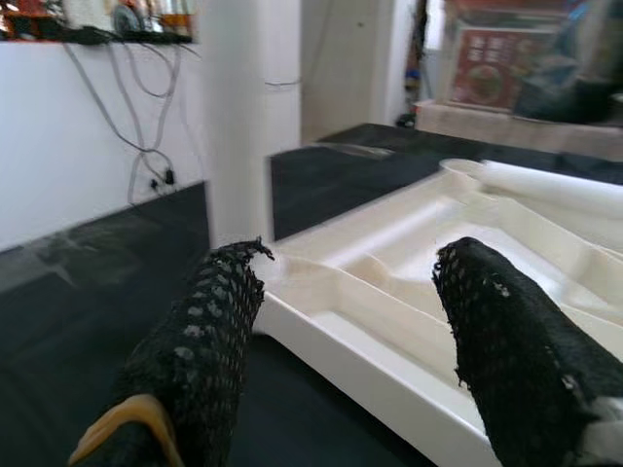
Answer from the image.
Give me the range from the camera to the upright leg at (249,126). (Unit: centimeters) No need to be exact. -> 19 centimeters.
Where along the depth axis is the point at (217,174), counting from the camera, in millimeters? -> 203 millimeters.
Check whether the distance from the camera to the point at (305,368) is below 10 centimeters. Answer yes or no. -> No.
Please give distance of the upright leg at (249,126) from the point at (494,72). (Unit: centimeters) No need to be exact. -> 93 centimeters.
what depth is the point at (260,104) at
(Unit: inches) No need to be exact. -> 8 inches.
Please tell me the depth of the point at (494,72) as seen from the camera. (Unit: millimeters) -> 926 millimeters.
